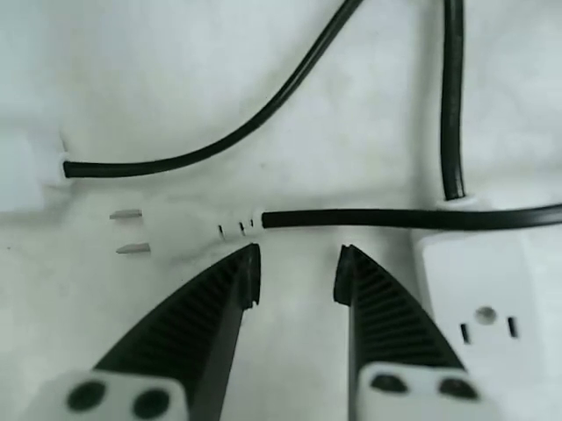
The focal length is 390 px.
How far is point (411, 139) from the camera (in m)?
0.12
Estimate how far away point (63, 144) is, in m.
0.14
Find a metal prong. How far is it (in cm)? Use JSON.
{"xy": [132, 249], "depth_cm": 14.7}
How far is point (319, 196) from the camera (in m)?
0.13
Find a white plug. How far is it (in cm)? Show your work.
Pixel: (182, 228)
Edge pixels: (182, 199), (193, 256)
Size in the image = sqrt((193 - 182)^2 + (256 - 199)^2) = 58 px
Real size ≈ 1.9 cm
Depth = focal length * real size / size in the image = 390 * 1.9 / 58 = 12.8 cm
